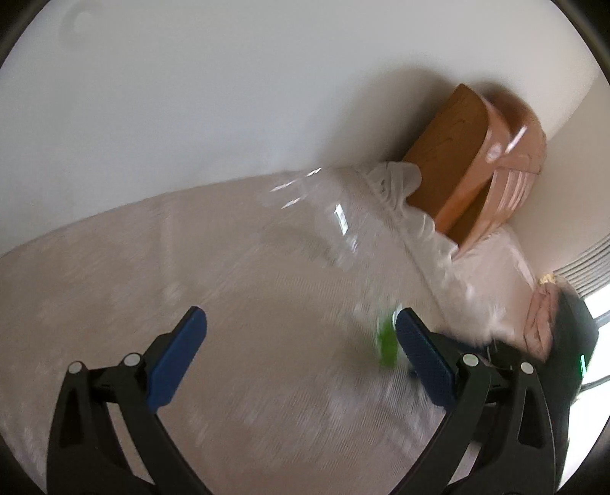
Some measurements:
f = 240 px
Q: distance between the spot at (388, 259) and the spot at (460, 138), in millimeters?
182
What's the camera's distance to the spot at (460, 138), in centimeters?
21.7
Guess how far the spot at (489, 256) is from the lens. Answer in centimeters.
85.7
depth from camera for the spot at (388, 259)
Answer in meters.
0.254
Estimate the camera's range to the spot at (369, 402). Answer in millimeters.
168
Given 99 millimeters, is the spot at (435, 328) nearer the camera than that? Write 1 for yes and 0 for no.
0
